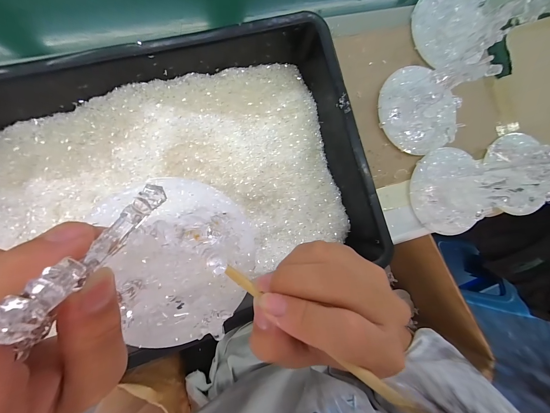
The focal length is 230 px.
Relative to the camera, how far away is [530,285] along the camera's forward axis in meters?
0.68

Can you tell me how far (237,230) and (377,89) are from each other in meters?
0.30

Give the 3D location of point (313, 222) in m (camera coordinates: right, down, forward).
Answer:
(0.048, 0.019, 0.290)

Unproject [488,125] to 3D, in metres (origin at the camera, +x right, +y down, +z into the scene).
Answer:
(0.358, -0.136, 0.389)

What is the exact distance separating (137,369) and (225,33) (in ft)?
1.71

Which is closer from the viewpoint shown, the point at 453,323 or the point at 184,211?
the point at 184,211

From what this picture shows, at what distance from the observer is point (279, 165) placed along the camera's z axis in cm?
27.6

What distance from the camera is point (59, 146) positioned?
246 millimetres

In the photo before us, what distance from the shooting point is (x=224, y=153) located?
10.10 inches

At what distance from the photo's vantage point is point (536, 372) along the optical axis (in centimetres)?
111.1

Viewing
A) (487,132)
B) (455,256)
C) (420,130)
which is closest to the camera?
(420,130)

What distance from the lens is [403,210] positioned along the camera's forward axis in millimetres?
348

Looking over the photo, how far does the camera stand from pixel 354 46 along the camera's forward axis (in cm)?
34.2

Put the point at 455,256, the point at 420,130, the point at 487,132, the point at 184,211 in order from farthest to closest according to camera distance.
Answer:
the point at 455,256 → the point at 487,132 → the point at 420,130 → the point at 184,211

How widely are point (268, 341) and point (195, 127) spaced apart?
0.691 ft

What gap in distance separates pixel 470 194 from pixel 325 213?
0.24 metres

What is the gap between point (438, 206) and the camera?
13.48 inches

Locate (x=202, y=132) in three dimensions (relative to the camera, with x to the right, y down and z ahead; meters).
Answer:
(-0.078, -0.079, 0.247)

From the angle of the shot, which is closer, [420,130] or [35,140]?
[35,140]

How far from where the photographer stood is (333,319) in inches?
4.21

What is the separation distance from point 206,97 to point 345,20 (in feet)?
0.81

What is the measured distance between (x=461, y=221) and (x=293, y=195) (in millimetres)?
267
